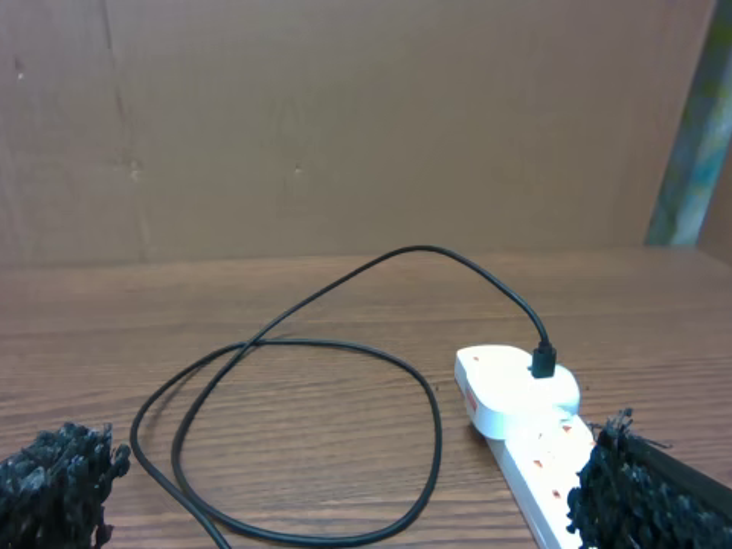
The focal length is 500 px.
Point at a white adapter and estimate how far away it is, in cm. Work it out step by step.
Location: (520, 406)
Endpoints: (496, 457), (585, 424)
Span in pixels = √((585 − 496)² + (457 − 424)²) = 95 px
Real span ≈ 6.2 cm
Distance from the camera = focal length × real span / span in pixels = 500 × 6.2 / 95 = 32.6 cm
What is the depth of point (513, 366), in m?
0.330
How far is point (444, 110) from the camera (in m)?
0.582
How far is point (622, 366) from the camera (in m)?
0.429
